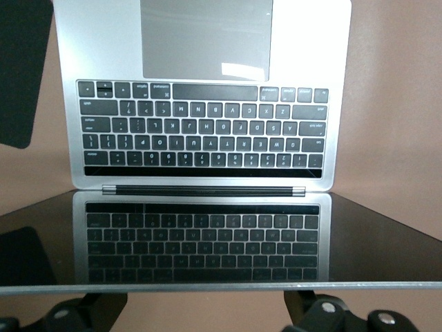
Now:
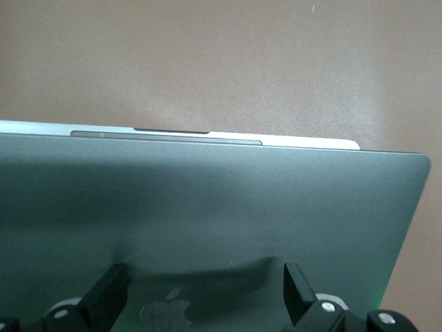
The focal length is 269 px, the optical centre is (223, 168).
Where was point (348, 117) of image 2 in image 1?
out of view
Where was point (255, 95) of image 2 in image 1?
out of view
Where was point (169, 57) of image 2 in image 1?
out of view
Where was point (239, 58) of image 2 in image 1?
out of view
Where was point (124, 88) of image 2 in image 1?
out of view
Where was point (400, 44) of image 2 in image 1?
out of view
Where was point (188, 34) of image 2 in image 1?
out of view
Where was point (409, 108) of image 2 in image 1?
out of view
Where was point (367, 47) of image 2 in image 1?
out of view
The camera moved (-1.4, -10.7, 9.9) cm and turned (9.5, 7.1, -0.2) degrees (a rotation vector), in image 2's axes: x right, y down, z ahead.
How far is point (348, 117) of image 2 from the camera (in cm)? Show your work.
In image 1: out of view, so can't triangulate
Estimated depth ~ 22.3 cm
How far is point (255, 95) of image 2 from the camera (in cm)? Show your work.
In image 1: out of view, so can't triangulate
Estimated depth ~ 20.8 cm
